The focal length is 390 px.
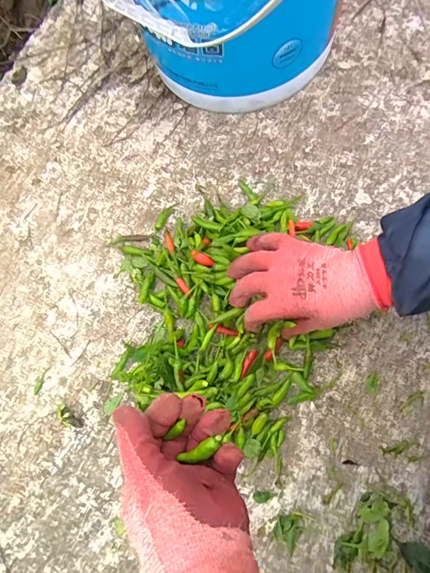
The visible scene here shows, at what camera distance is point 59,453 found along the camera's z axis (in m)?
0.465

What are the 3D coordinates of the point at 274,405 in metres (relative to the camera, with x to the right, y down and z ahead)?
(0.067, 0.134, 0.440)

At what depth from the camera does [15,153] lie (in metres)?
0.564

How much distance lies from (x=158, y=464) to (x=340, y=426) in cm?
26.8

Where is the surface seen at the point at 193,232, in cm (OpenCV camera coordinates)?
(-2.6, -6.5, 47.1)

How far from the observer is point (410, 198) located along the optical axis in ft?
1.545

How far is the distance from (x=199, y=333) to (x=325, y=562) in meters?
0.272

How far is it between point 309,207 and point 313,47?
0.657 ft

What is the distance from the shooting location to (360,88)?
513 mm

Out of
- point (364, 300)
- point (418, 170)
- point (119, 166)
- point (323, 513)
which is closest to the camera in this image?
point (364, 300)

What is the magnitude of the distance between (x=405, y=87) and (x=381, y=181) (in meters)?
0.139

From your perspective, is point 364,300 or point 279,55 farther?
point 279,55

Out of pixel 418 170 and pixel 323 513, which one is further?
pixel 418 170

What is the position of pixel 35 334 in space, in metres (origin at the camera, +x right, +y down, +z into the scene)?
(-0.231, 0.062, 0.504)

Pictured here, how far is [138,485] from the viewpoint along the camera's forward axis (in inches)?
8.88

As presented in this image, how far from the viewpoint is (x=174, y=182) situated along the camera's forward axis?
1.709 feet

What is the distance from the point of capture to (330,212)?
48.7cm

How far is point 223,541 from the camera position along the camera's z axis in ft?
0.691

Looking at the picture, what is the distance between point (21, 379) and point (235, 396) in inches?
10.73

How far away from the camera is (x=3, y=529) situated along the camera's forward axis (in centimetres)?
45.1

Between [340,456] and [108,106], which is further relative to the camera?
[108,106]

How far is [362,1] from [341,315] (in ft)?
1.536

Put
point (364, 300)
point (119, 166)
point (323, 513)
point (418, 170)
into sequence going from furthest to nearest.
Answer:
point (119, 166) → point (418, 170) → point (323, 513) → point (364, 300)
